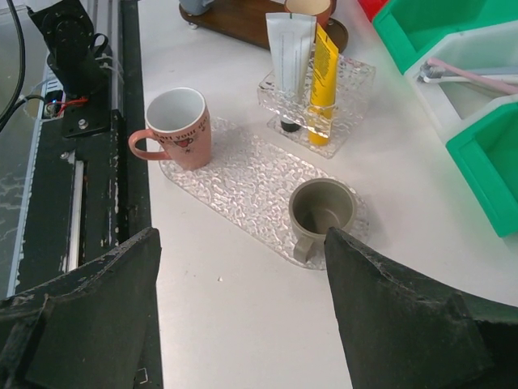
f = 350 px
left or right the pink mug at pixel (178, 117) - left
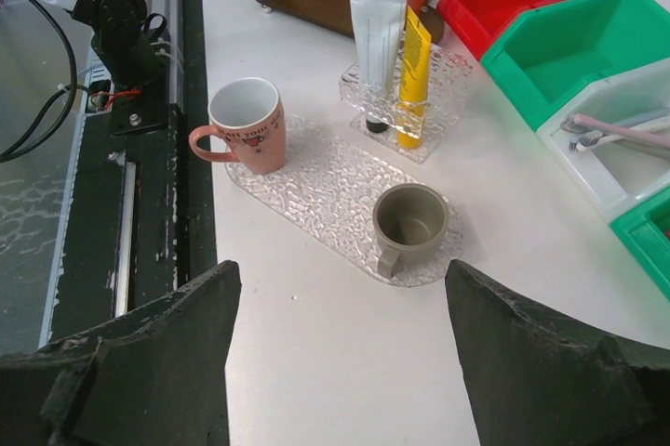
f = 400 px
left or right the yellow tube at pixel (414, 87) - right
